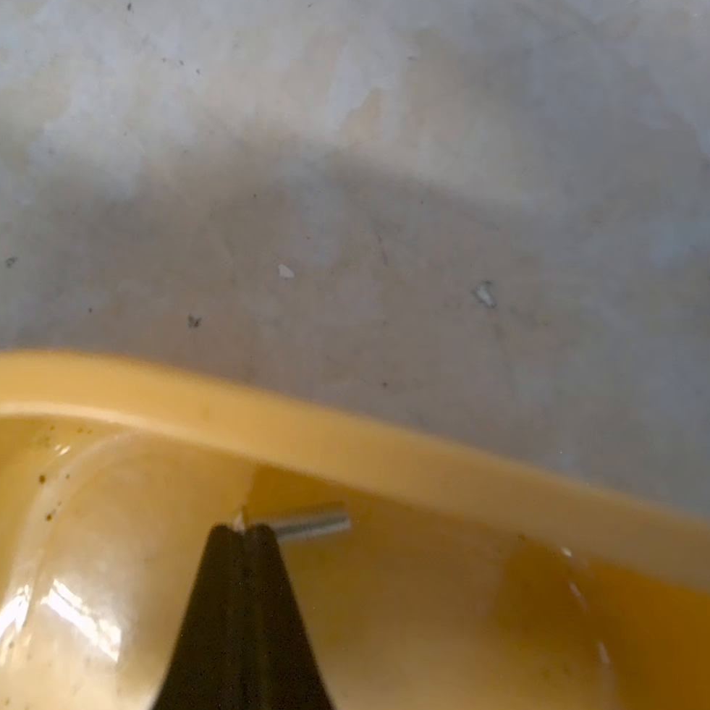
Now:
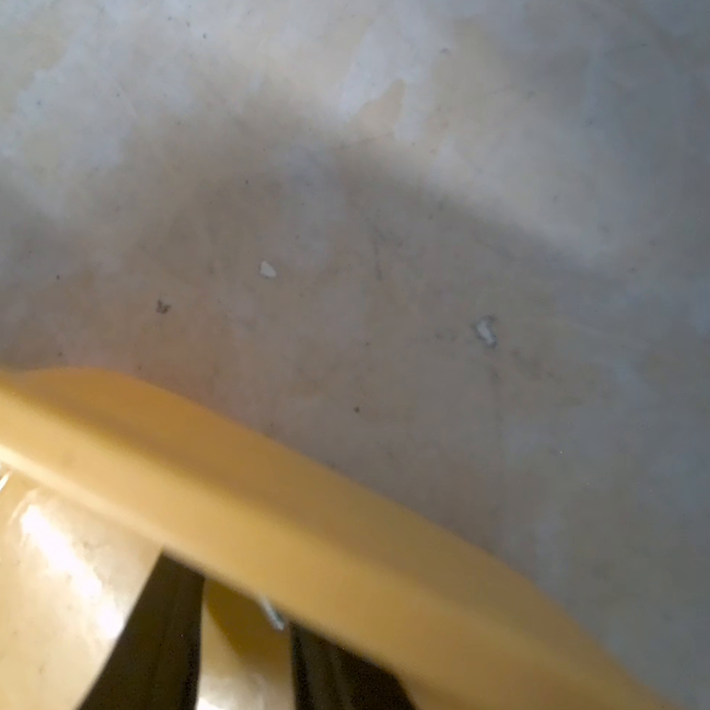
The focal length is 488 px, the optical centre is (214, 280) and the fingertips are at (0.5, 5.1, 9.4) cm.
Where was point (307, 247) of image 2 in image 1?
[318, 246]
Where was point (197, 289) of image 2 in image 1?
[223, 300]
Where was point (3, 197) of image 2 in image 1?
[27, 244]
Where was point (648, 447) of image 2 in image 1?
[637, 370]
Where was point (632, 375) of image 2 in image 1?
[612, 311]
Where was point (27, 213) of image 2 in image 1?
[52, 255]
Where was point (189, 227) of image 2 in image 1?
[209, 244]
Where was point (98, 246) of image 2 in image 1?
[124, 275]
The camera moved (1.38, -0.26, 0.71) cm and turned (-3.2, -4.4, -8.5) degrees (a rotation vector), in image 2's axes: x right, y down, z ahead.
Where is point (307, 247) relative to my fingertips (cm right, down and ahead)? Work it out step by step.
Match in image 1: (318, 246)
Lens distortion: small
Without the rotation = (318, 246) rotated by (3.2, 4.4, 8.5) degrees = (364, 237)
Shift in x = 364 - 307 = 57 px
Pixels from centre = 364 - 214 = 150 px
Depth = (focal length * move right - pixels from centre * move ahead) / shift = (488 * 1.38 - 150 * 0.71) / 57 = (673.44 - 106.5) / 57 = 566.94 / 57 = 9.9 cm
Right of the camera = (x - centre x) * depth / focal length = (307 - 214) * 9.9 / 488 = 1.9 cm
Down from the camera = (y - centre y) * depth / focal length = (247 - 280) * 9.9 / 488 = -0.7 cm
From the fingertips = (right, down, depth) - fingertips = (1.9, -0.7, 9.9) - (0.5, 5.1, 9.4) = (1.4, -5.8, 0.5) cm
Between the fingers? no
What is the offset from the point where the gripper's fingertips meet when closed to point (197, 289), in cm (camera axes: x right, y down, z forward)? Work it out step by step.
Match in image 1: (223, 300)
Lens distortion: small
Without the rotation = (223, 300) rotated by (3.2, 4.4, 8.5) degrees = (259, 277)
Shift in x = 259 - 197 = 62 px
Pixels from centre = 259 - 214 = 45 px
Depth = (focal length * move right - pixels from centre * move ahead) / shift = (488 * 1.38 - 45 * 0.71) / 62 = (673.44 - 31.95) / 62 = 641.49 / 62 = 10.3 cm
Right of the camera = (x - centre x) * depth / focal length = (197 - 214) * 10.3 / 488 = -0.4 cm
Down from the camera = (y - centre y) * depth / focal length = (289 - 280) * 10.3 / 488 = 0.2 cm
From the fingertips = (right, down, depth) - fingertips = (-0.4, 0.2, 10.3) - (0.5, 5.1, 9.4) = (-0.9, -4.9, 0.9) cm
Between the fingers? no
